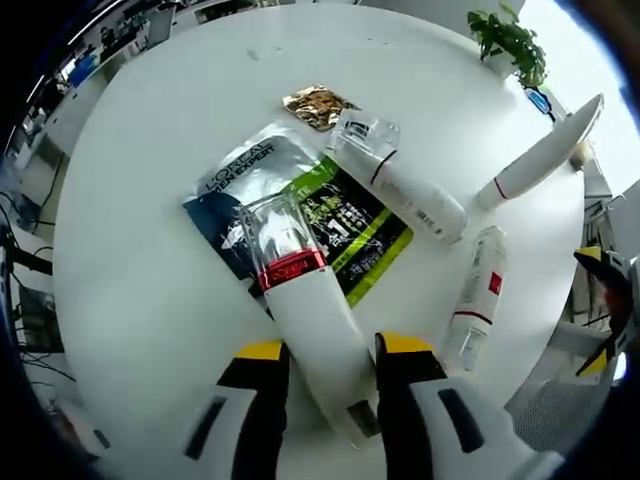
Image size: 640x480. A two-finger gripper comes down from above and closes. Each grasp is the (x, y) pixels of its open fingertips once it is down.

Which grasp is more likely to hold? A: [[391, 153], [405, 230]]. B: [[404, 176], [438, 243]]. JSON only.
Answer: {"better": "A", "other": "finger_hits_object"}

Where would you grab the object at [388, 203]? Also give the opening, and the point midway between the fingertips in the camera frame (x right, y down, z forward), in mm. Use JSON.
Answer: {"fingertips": [[358, 215], [418, 165]], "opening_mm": 84, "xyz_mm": [57, -44, 166]}

